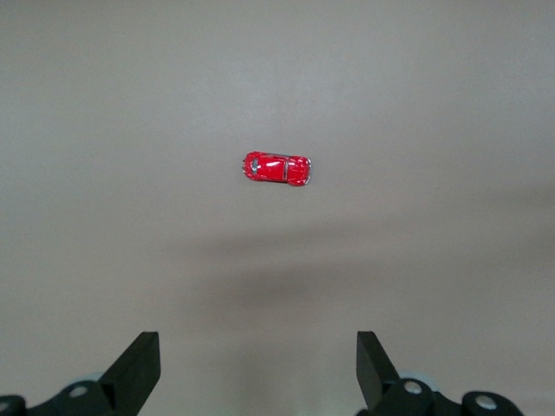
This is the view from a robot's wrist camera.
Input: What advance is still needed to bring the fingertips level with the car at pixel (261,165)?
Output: About 37.3 cm
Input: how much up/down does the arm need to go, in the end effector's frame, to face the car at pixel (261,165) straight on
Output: Up 10.3 cm
